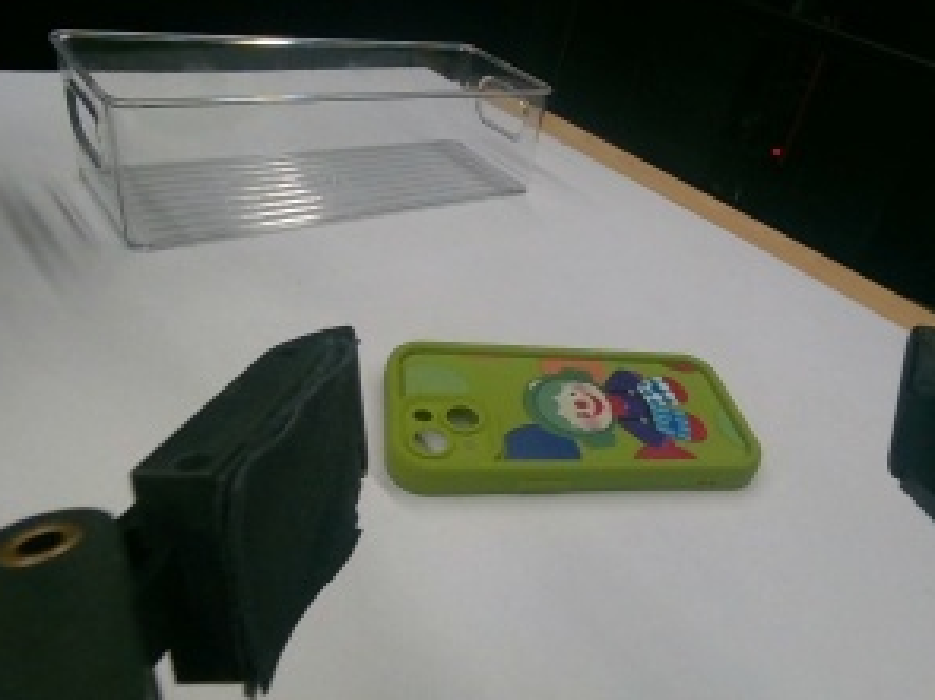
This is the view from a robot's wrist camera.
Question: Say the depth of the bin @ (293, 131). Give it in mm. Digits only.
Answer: 350

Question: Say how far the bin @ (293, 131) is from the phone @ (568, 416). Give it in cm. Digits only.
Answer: 20.8

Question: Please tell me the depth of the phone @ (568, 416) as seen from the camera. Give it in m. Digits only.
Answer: 0.278

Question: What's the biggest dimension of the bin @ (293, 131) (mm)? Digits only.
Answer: 234

